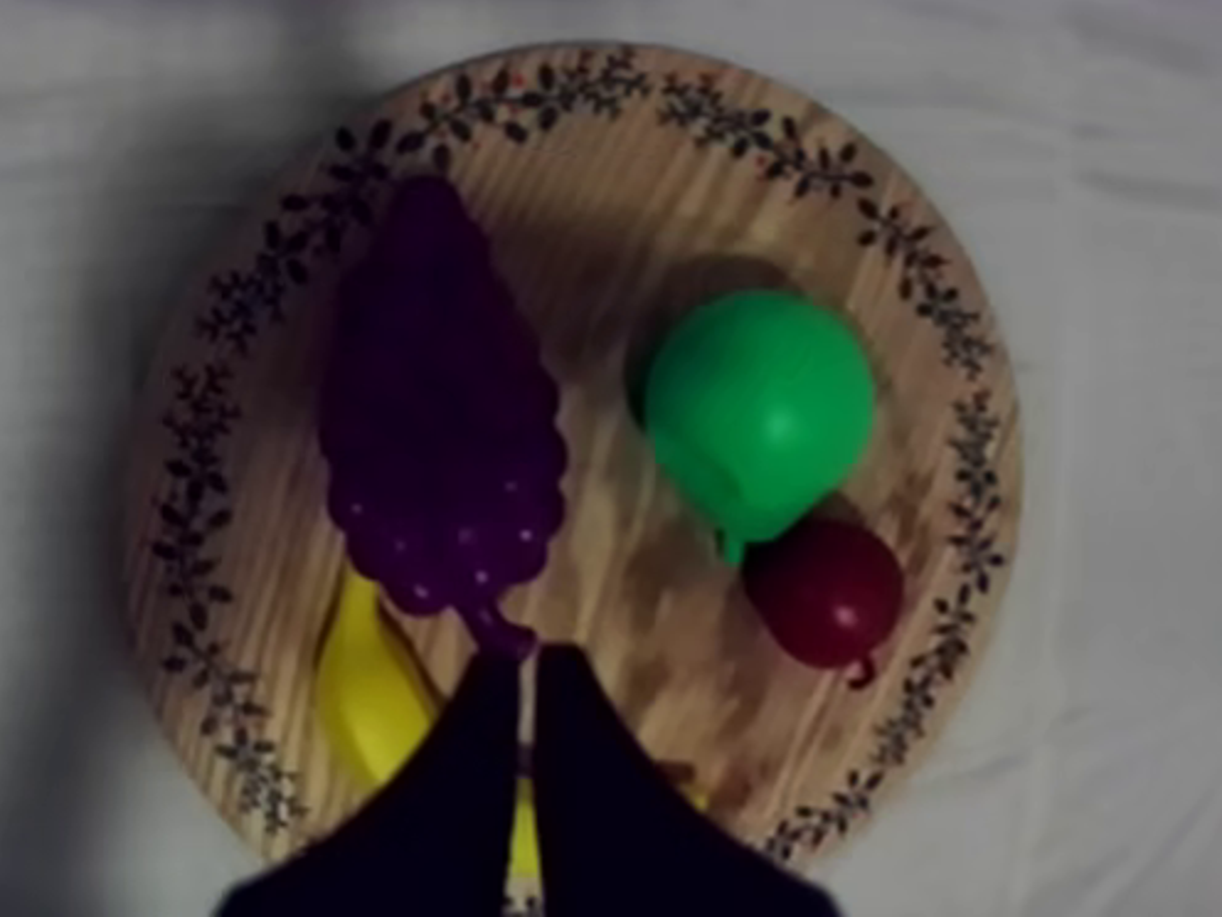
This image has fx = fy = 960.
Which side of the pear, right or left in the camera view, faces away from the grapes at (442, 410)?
right
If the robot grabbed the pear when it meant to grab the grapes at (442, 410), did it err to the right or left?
right
